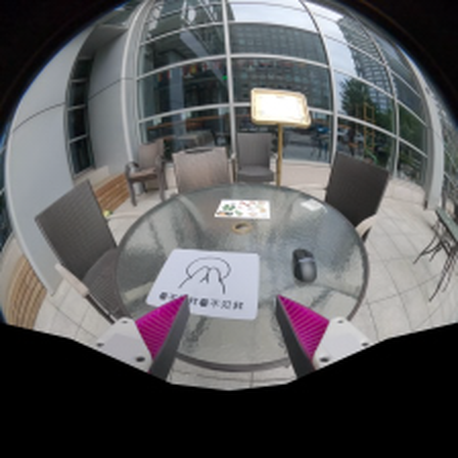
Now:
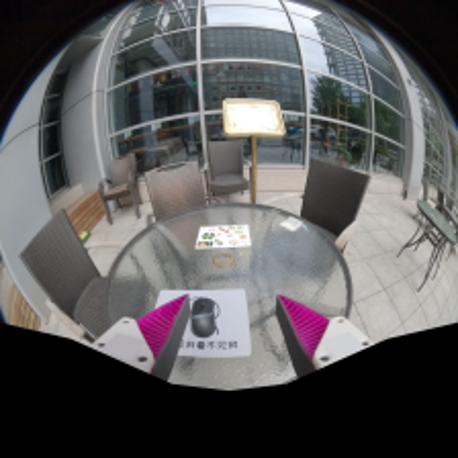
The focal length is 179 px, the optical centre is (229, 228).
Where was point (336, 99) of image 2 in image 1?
[363, 102]
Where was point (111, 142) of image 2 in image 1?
[140, 127]
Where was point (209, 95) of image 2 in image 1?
[240, 90]
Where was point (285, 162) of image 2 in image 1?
[312, 160]
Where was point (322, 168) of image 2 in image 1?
[345, 161]
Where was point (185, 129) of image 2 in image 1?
[214, 121]
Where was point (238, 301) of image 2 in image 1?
[250, 264]
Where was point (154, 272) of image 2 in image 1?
[170, 234]
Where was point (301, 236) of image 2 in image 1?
[321, 216]
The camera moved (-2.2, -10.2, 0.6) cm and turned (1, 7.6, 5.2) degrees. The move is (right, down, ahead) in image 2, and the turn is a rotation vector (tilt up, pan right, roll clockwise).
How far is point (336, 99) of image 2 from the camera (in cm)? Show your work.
In image 1: (363, 102)
Lens distortion: too large to triangulate
Estimated depth ≈ 223.9 cm
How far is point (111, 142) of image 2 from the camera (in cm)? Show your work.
In image 1: (140, 127)
Lens distortion: too large to triangulate
Estimated depth ≈ 251.7 cm
